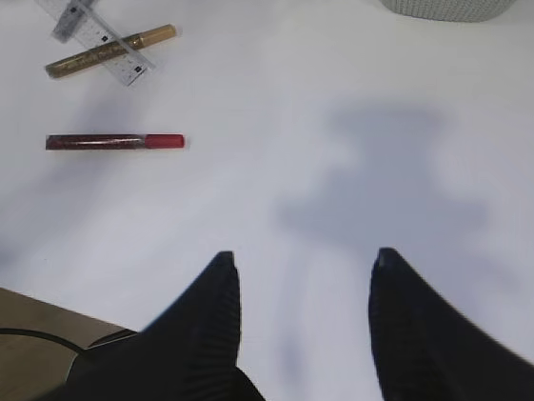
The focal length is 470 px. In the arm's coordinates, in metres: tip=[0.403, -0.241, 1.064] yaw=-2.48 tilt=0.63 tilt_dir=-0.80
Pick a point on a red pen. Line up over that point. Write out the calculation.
Red pen: pixel (108, 140)
Spot straight below the gripper: (322, 259)
Gap right in the image ≈ -0.196 m
Gap up in the image ≈ 0.111 m
Image right, in the arm's axes = (cos(yaw), sin(yaw)) = (cos(-2.48), sin(-2.48)) = (-0.789, -0.614)
Image up, in the arm's axes = (-sin(yaw), cos(yaw)) = (0.614, -0.789)
Move = gap right · image right + gap up · image up = -0.196 · (-0.789, -0.614) + 0.111 · (0.614, -0.789) = (0.223, 0.033) m
Goal = tip + move = (0.403, -0.241) + (0.223, 0.033) = (0.626, -0.208) m
Distance to move = √(0.223² + 0.033²) = 0.225 m
Lined up to begin with (within 0.02 m)? 0.225 ≥ 0.02, so no
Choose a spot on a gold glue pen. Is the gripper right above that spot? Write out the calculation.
Gold glue pen: pixel (102, 53)
Spot straight below the gripper: (322, 259)
Gap right in the image ≈ -0.213 m
Gap up in the image ≈ 0.201 m
Image right, in the arm's axes = (cos(yaw), sin(yaw)) = (cos(-2.48), sin(-2.48)) = (-0.789, -0.614)
Image up, in the arm's axes = (-sin(yaw), cos(yaw)) = (0.614, -0.789)
Move = gap right · image right + gap up · image up = -0.213 · (-0.789, -0.614) + 0.201 · (0.614, -0.789) = (0.291, -0.028) m
Goal = tip + move = (0.403, -0.241) + (0.291, -0.028) = (0.694, -0.269) m
Distance to move = √(0.291² + (-0.028)²) = 0.292 m
Lined up (within 0.02 m)? 0.292 ≥ 0.02, so no
